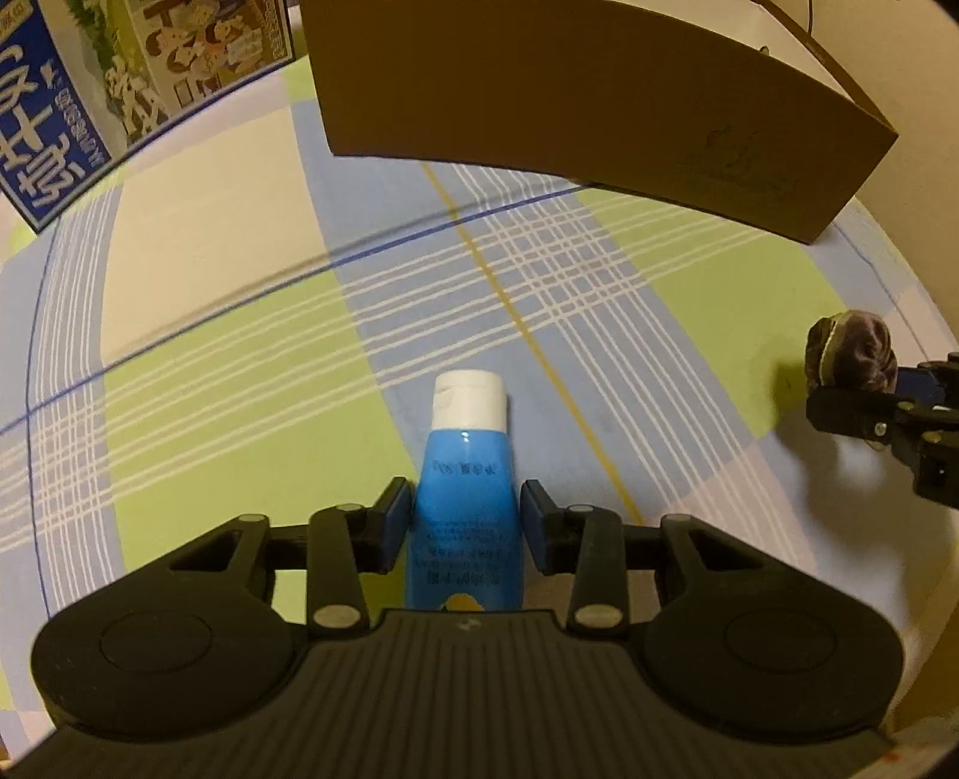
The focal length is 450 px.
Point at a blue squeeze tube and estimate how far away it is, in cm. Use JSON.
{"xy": [464, 550], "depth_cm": 13.6}
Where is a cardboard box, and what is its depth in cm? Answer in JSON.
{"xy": [621, 96], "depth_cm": 18.7}
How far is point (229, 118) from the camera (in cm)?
27.3
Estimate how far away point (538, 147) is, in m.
0.231
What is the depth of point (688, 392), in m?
0.194
